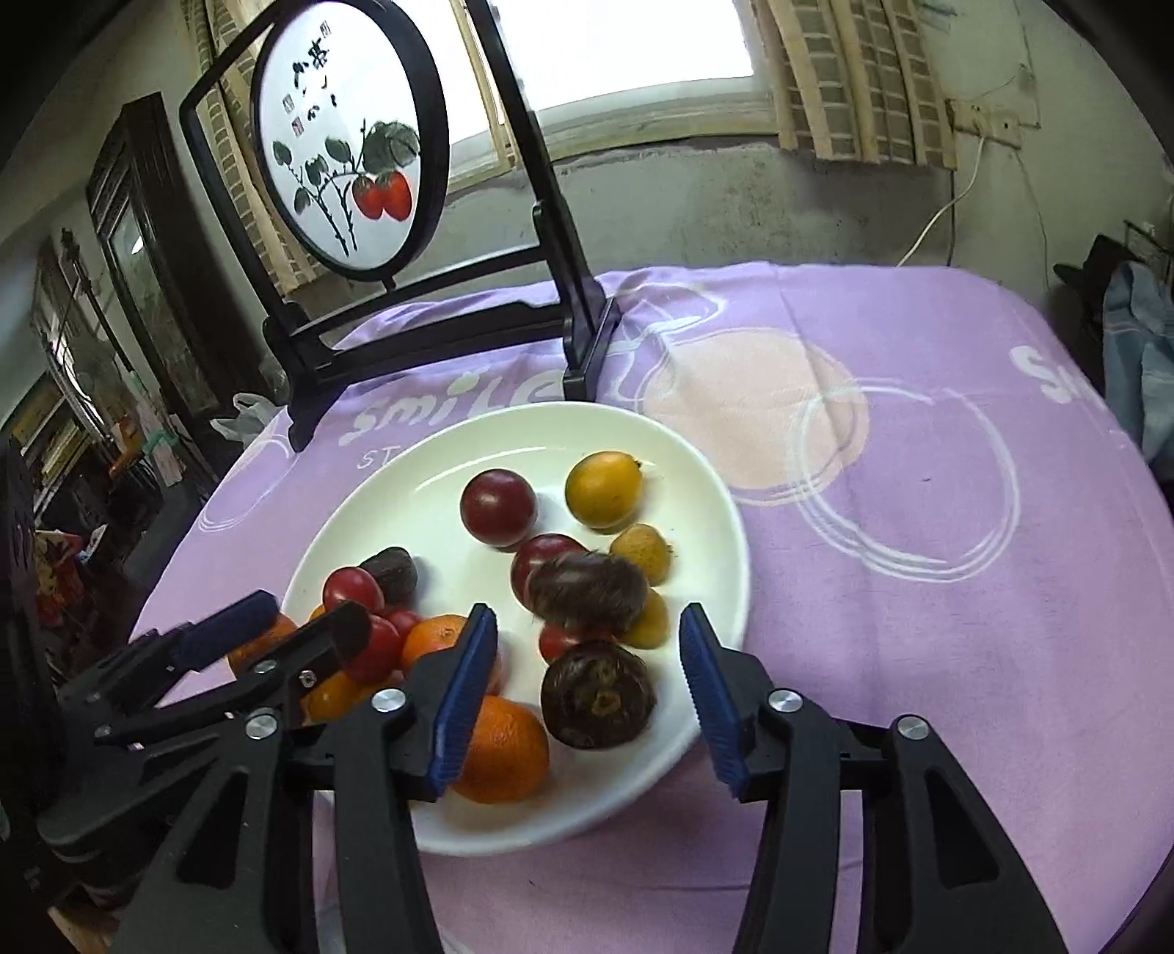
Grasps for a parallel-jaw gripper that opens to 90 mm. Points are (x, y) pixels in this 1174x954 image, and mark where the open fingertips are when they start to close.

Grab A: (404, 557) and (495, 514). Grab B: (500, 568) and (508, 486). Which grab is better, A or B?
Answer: B

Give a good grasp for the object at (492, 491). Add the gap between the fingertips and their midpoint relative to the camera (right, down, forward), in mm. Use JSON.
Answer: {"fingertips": [[459, 545], [557, 499]], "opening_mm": 61, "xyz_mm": [-46, 13, 248]}

